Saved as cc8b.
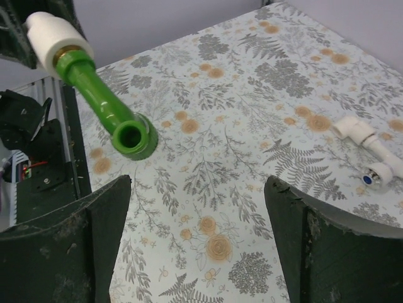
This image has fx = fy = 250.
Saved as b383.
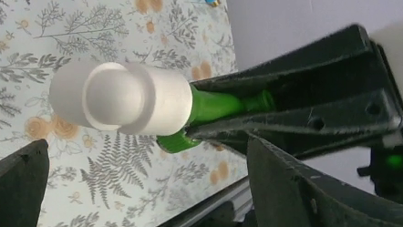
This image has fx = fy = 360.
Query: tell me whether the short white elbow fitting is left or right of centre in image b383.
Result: left
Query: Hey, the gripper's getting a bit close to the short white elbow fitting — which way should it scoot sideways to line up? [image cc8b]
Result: right
